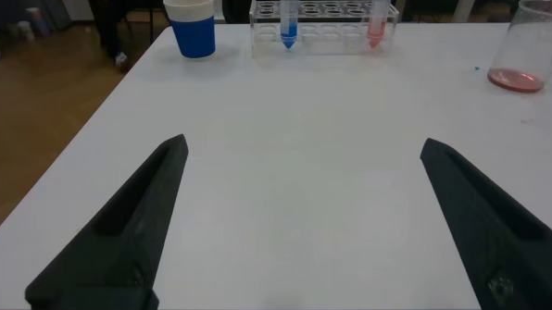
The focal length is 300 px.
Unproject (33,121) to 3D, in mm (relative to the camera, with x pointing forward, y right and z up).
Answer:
(1628, -1322, 182)

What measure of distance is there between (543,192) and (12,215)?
0.501 m

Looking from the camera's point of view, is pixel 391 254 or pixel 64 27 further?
pixel 64 27

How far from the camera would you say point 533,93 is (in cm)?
41.6

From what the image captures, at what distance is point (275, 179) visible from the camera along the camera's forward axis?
302 millimetres

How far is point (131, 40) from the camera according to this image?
247.1cm

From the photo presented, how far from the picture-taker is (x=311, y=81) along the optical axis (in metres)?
0.451

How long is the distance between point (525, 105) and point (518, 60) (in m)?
0.062

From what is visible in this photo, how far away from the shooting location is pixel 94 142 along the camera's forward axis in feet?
1.146

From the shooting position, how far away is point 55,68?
6.871ft

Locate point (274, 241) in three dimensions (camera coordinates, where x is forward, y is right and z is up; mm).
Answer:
(249, -1, -73)

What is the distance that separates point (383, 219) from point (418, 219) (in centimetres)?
3.1

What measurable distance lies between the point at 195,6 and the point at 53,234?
348 mm

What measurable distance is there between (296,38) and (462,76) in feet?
0.879

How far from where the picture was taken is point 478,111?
387 millimetres

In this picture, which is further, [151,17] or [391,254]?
[151,17]

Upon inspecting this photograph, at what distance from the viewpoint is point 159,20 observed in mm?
2859

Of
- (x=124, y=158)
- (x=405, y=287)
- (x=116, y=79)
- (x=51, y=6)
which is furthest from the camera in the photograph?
(x=51, y=6)

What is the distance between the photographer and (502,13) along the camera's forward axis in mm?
2840

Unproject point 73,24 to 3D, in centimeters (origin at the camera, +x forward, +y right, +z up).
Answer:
(277.6, -188.0, 121.3)

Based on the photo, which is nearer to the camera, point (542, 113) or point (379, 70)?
point (542, 113)

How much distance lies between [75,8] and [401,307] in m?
3.490

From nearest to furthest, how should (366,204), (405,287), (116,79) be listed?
(405,287)
(366,204)
(116,79)
